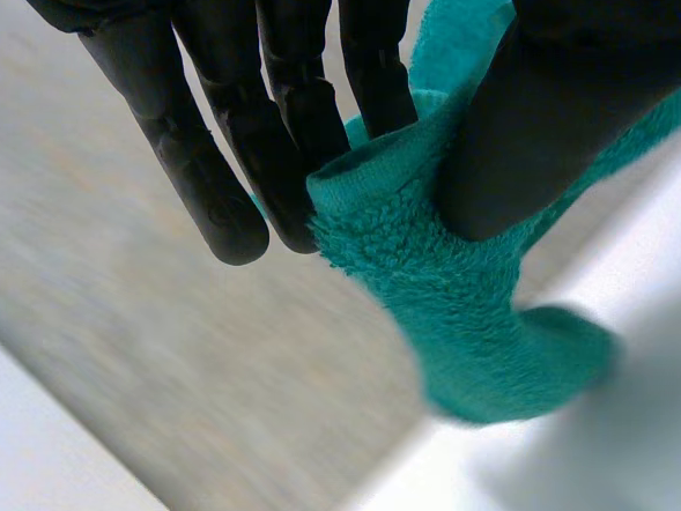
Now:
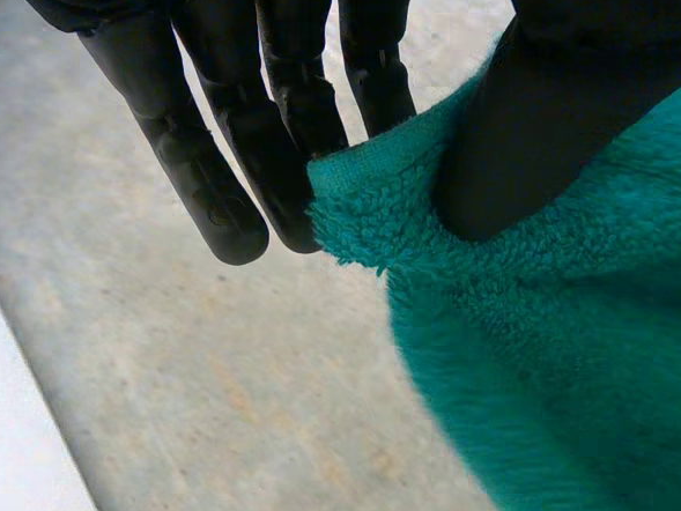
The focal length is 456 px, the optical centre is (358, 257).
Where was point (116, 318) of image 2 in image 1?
out of view
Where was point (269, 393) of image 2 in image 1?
[96, 157]
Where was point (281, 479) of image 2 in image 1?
[119, 232]
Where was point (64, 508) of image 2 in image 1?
out of view
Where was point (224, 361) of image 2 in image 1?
[41, 128]
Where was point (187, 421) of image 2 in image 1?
[11, 190]
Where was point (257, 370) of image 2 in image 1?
[79, 135]
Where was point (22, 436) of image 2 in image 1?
out of view
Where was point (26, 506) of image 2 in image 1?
out of view
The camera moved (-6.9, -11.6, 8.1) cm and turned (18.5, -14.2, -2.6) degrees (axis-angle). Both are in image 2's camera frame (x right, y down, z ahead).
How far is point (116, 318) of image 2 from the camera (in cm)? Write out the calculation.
In image 1: out of view, so can't triangulate
Estimated depth ≈ 66.8 cm
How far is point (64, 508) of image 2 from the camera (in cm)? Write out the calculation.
In image 1: out of view, so can't triangulate
Estimated depth ≈ 58.2 cm
